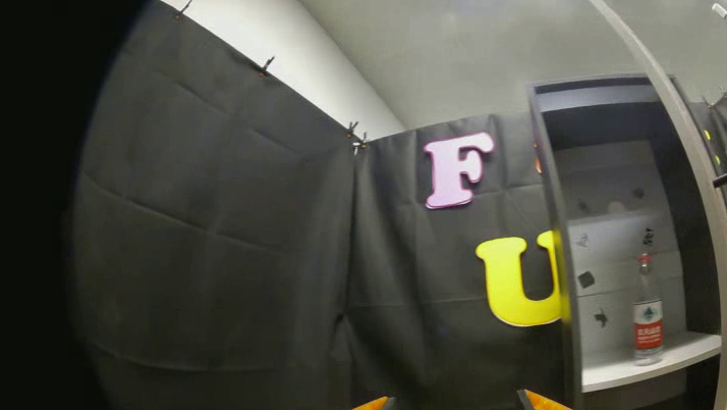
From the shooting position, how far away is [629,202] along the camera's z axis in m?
0.61

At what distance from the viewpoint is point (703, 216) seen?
1.230ft

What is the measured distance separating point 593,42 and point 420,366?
2.64 metres

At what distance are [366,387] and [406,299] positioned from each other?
40.4cm

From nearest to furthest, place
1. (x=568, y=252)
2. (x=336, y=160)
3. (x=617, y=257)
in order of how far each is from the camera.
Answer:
(x=568, y=252)
(x=617, y=257)
(x=336, y=160)

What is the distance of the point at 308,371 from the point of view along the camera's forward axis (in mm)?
972

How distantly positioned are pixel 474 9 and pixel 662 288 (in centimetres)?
221.8

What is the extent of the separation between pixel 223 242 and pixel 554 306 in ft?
3.26

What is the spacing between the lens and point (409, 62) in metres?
2.47

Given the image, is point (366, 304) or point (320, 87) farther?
point (320, 87)

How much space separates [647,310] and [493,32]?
2351 mm

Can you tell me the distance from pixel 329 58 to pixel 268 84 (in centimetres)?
121.4

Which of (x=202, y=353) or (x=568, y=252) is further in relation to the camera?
(x=202, y=353)

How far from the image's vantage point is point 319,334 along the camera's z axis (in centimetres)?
107.7

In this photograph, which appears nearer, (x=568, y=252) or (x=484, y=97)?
(x=568, y=252)

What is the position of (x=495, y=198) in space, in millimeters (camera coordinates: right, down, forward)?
(446, -31, 1042)

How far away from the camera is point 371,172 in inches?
57.46

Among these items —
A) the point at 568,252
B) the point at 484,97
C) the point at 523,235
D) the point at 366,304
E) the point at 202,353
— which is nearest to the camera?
the point at 568,252

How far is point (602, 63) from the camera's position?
1.86m

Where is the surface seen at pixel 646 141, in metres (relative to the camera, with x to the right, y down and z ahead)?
(0.737, -0.232, 0.616)

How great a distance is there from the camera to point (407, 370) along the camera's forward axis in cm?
92.8

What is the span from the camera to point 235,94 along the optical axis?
1.07 metres

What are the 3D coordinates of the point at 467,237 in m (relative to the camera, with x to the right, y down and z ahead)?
(0.343, 0.119, 1.024)
